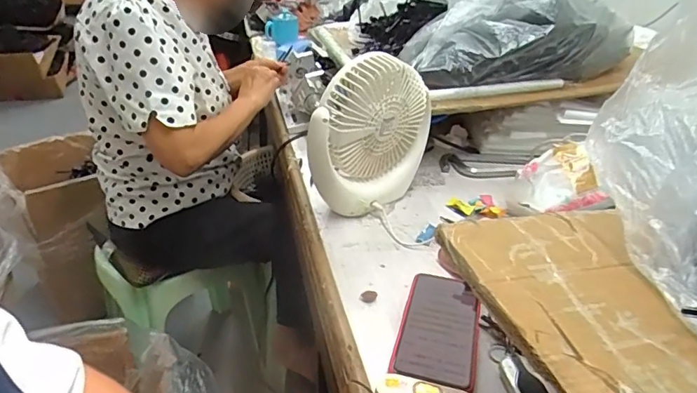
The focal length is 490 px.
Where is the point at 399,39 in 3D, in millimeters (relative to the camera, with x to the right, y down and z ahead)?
(110, -340, 1069)

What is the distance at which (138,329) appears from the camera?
0.876 metres

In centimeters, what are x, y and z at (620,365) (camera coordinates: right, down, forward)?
(16.6, 10.3, 30.0)

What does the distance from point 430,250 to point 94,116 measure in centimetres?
63.5

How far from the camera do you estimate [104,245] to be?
1072 mm

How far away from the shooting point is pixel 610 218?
0.456 m

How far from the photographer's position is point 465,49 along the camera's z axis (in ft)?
2.673

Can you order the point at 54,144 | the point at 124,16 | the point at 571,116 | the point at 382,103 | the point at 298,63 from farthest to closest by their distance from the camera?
the point at 54,144, the point at 298,63, the point at 571,116, the point at 124,16, the point at 382,103

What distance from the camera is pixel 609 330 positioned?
13.03 inches

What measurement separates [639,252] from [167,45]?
0.717 metres

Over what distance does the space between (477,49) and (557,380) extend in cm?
62.5

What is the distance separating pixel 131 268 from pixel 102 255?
12.3 cm

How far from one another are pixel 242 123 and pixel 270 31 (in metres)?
0.787

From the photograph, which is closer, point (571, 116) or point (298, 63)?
point (571, 116)

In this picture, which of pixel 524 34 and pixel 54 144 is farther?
pixel 54 144

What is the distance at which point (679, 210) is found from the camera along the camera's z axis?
14.55 inches

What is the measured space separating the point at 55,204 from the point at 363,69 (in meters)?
1.062

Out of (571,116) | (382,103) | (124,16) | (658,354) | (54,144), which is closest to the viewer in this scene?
(658,354)

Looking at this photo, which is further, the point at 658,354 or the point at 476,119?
the point at 476,119

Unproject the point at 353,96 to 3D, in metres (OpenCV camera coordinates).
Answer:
(0.006, -0.128, 0.632)

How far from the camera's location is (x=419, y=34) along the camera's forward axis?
0.885m

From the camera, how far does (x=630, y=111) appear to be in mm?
453

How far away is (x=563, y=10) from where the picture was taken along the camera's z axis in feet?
2.746
